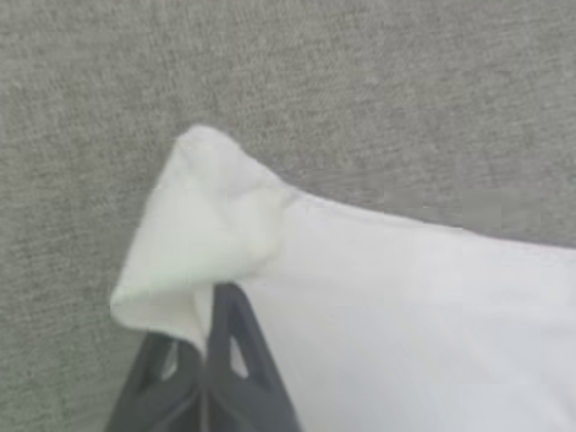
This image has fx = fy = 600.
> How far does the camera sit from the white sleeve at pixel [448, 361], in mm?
141 millimetres
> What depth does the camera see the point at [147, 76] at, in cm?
14.0 centimetres
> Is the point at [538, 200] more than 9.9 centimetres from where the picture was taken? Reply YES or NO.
YES
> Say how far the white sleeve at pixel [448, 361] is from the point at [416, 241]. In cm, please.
2.9 centimetres
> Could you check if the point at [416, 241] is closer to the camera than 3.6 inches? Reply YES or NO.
NO
